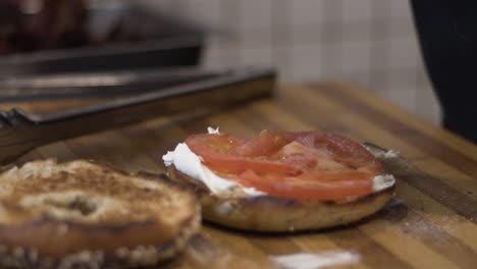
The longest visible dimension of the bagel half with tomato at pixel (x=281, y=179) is eleven centimetres.
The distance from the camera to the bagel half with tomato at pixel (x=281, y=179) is seventy-four centimetres.
